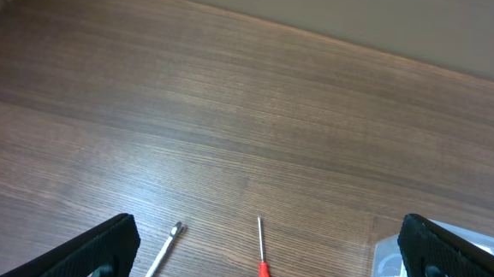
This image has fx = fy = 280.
Prompt: Does shifting the gripper leftward increase its distance from the thin silver rod at (262,248)? Return JSON.
Response: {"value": false}

Prompt: State whether the silver shaft at (178,227) appears to the right or left of the fingertips in the image. Return JSON.
Response: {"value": "left"}

Prompt: Does a forward move of 70 millimetres take the gripper's fingertips past the thin silver rod at (262,248)? Return JSON.
Response: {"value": false}

Prompt: Would going 200 millimetres forward leave the gripper's fingertips short of the silver shaft at (178,227)? Return JSON.
Response: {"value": false}

